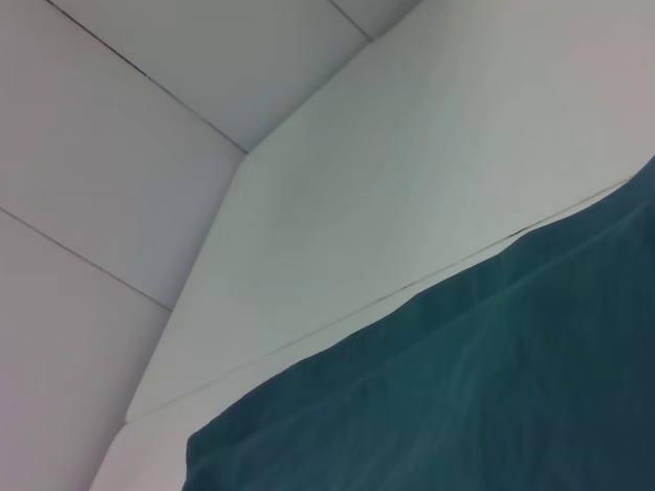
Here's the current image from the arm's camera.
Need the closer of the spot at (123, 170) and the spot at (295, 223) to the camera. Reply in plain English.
The spot at (295, 223).
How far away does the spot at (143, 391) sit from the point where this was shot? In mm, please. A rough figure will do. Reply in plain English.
Approximately 968 millimeters.
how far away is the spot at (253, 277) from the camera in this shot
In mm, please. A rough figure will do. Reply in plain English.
Around 865 millimeters.
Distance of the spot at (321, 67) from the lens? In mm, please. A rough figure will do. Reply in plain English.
Estimated at 1126 millimeters.
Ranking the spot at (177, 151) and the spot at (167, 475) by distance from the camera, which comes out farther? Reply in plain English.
The spot at (177, 151) sits farther back.
